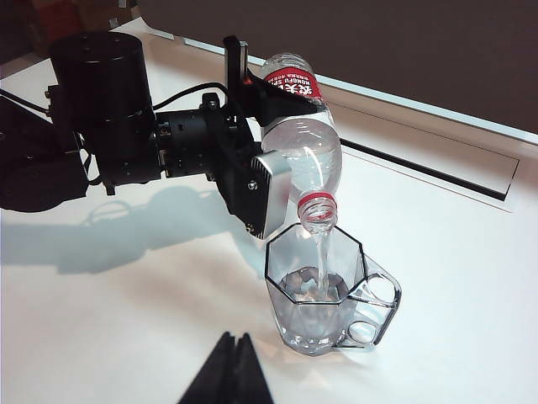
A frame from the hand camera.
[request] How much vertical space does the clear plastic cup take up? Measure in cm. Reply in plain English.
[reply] It's 10.2 cm tall.
